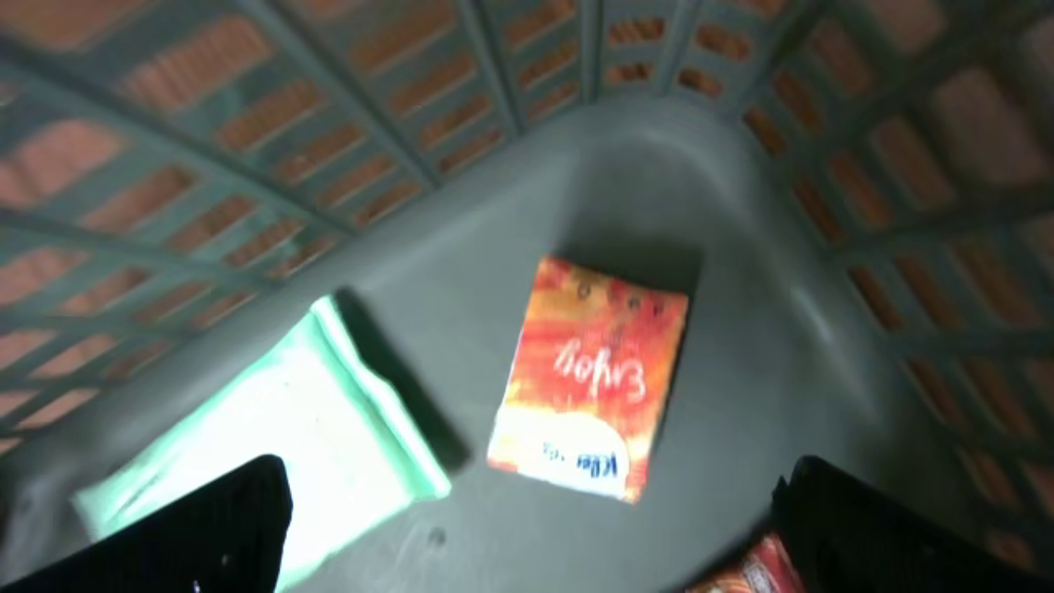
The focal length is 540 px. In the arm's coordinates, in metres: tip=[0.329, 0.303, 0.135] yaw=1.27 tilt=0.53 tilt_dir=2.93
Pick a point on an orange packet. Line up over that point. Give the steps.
Orange packet: at (580, 412)
Where the gripper would land: (540, 415)
Gap right in the image ~ 0.013 m
Gap up in the image ~ 0.001 m
Image right, in the arm's axes = (cos(yaw), sin(yaw)) = (cos(1.27), sin(1.27)) = (0.296, 0.955)
Image up, in the arm's axes = (-sin(yaw), cos(yaw)) = (-0.955, 0.296)
Move = gap right * image right + gap up * image up = 0.013 * (0.296, 0.955) + 0.001 * (-0.955, 0.296) = (0.003, 0.013) m
Target = tip + move = (0.329, 0.303) + (0.003, 0.013) = (0.332, 0.316) m
Length of the move = sqrt(0.003**2 + 0.013**2) = 0.013 m
Lined up to begin with (within 0.02 m)? 0.013 < 0.02, so yes
